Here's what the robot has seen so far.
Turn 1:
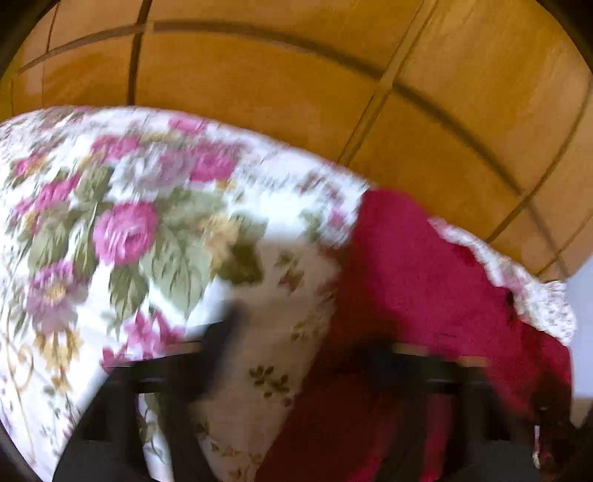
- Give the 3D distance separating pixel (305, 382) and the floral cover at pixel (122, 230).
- 150 millimetres.
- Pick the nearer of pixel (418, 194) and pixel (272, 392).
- Pixel (272, 392).
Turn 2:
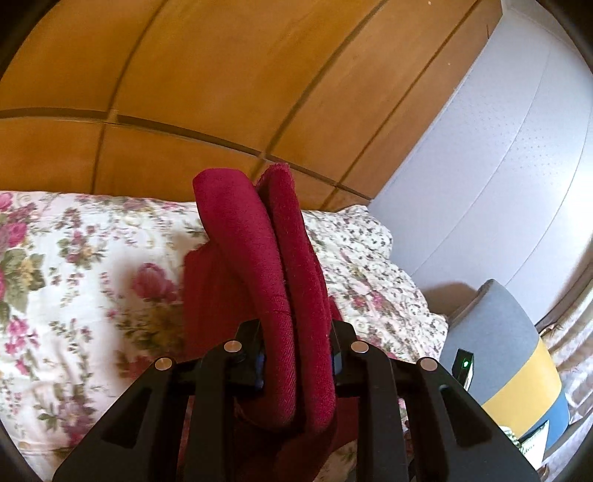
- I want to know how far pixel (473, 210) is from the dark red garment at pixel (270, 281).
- 1146 millimetres.
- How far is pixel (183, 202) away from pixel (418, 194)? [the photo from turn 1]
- 367 millimetres.
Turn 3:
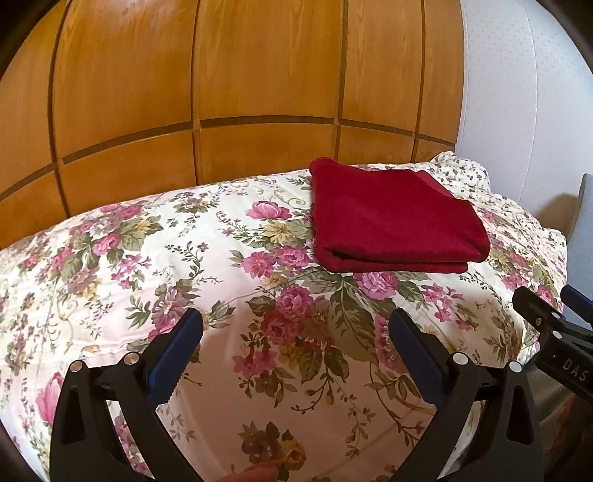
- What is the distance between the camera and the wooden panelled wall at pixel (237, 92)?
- 430 millimetres.
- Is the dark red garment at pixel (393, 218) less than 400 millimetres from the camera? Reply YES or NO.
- YES.
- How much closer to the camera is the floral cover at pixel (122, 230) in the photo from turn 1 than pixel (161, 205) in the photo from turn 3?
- 228 millimetres.
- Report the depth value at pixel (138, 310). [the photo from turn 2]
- 221 millimetres.
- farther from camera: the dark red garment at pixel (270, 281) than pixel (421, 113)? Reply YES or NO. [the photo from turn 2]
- NO.
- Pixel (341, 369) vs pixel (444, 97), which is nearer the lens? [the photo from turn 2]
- Pixel (341, 369).
